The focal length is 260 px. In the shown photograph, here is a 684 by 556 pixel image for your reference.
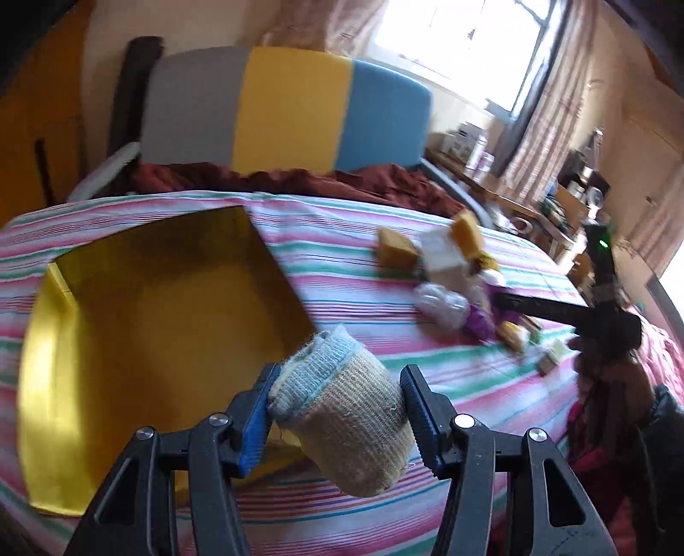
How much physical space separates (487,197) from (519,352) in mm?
854

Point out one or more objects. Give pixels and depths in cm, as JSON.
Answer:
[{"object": "pale blue cuff", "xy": [342, 406], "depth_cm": 8.9}, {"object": "open gold-lined box", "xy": [141, 325], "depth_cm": 20.7}]

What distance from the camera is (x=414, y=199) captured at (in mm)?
699

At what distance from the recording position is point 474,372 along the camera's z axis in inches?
10.69

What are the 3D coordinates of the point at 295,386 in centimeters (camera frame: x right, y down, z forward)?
(-1.7, 3.2, 9.2)

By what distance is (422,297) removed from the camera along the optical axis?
309mm

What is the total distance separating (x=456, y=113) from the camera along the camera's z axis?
3.626ft

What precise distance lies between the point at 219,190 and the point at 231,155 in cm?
45.3

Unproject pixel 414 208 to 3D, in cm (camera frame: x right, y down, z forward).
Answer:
(20.8, -25.3, 68.5)

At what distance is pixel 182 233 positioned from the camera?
26.8 centimetres

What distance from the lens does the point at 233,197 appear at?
390 mm

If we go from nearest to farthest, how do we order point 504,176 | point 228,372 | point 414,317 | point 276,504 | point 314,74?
point 276,504 < point 228,372 < point 414,317 < point 314,74 < point 504,176

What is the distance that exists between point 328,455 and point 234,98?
98.7cm

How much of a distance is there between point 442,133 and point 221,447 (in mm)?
1620

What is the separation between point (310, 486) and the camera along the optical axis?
15.7 cm

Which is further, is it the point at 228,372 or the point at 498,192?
the point at 498,192

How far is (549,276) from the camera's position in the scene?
0.568 m

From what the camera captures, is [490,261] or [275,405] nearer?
[275,405]
